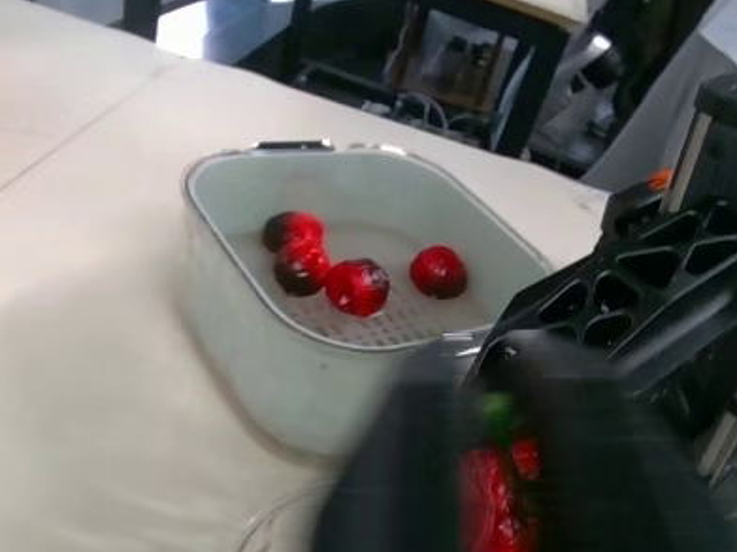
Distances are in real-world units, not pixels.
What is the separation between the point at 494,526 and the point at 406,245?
0.334m

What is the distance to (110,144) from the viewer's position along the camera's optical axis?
49.4cm

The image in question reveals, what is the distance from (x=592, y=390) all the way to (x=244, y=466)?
0.823 ft

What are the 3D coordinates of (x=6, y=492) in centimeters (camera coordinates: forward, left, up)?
(27.3, 13.0, -7.8)

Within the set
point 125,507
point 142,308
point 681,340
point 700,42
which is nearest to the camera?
point 681,340

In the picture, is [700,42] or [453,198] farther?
[700,42]

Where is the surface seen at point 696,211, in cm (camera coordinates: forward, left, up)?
(13.8, -6.3, 1.2)

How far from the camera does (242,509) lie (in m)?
0.287

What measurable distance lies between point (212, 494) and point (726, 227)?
0.222m

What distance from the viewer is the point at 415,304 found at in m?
0.392

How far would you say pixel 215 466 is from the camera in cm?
30.2

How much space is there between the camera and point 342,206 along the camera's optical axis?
419 mm

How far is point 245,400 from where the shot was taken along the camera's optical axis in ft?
1.036

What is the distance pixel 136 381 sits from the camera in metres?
0.331

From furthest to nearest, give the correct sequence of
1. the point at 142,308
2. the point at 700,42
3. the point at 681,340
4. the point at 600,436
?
the point at 700,42
the point at 142,308
the point at 681,340
the point at 600,436

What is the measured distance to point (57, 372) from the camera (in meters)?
0.325

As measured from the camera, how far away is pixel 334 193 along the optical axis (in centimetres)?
41.1

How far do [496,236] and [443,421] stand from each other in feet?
1.077

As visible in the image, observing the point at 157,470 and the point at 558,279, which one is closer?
the point at 558,279

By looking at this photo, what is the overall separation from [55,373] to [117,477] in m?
0.063

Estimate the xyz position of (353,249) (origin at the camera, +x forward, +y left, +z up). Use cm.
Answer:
(41.1, 0.7, 1.4)

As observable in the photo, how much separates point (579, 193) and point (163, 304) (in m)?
0.383
